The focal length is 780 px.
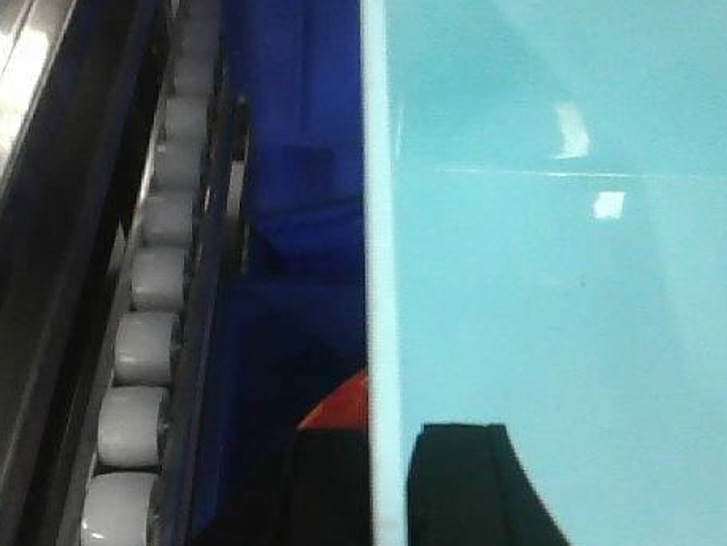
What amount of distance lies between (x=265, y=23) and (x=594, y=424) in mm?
248

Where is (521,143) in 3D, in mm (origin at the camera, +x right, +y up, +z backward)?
(46, 38, -230)

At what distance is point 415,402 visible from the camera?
0.697ft

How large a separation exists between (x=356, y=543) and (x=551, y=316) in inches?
5.83

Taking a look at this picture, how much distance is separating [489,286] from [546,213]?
3.0 centimetres

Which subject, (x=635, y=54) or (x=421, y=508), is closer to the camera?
(x=421, y=508)

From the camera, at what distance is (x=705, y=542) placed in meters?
0.20

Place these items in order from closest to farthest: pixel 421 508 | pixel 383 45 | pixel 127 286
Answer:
pixel 421 508 → pixel 383 45 → pixel 127 286

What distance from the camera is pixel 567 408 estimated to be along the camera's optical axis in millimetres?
210

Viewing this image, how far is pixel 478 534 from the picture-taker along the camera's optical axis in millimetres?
83

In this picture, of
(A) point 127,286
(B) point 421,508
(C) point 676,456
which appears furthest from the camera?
(A) point 127,286

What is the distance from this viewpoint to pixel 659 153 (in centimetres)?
23.2

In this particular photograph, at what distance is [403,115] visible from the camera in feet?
0.73

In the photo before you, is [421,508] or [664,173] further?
[664,173]

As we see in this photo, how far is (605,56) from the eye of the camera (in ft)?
0.69

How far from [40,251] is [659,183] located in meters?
0.26

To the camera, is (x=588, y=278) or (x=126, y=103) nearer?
(x=588, y=278)

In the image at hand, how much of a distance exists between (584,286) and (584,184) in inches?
1.35

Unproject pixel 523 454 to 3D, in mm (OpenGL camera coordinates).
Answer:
(41, -47, -205)

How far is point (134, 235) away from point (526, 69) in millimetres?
244

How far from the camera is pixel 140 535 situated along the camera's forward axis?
0.29m

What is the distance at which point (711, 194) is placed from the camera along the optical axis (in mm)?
241

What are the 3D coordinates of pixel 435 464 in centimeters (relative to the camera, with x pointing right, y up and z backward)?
(0.9, -2.3, -9.5)
